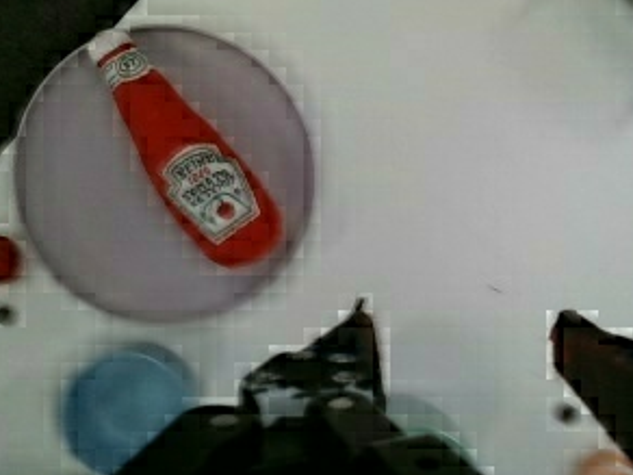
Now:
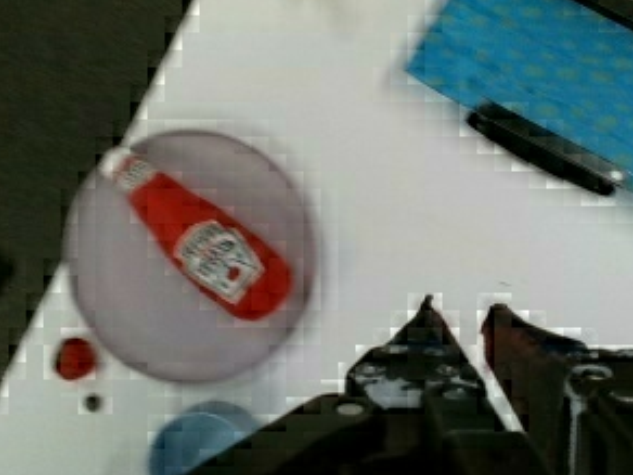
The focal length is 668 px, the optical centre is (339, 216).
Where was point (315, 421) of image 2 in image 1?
on the gripper
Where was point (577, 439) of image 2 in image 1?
on the gripper
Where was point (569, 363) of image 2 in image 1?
on the gripper
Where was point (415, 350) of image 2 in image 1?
on the gripper
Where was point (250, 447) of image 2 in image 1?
on the gripper
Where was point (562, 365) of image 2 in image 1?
on the gripper
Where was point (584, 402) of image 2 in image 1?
on the gripper
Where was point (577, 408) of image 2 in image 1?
on the gripper
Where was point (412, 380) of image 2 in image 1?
on the gripper
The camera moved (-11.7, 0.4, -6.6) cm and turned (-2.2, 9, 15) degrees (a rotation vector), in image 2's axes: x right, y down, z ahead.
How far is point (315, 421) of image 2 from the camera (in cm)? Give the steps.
Match in image 1: it moves with the camera, so can't triangulate
Depth ≈ 11.3 cm
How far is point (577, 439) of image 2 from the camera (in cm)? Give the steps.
Match in image 1: it moves with the camera, so can't triangulate
Depth ≈ 12.3 cm
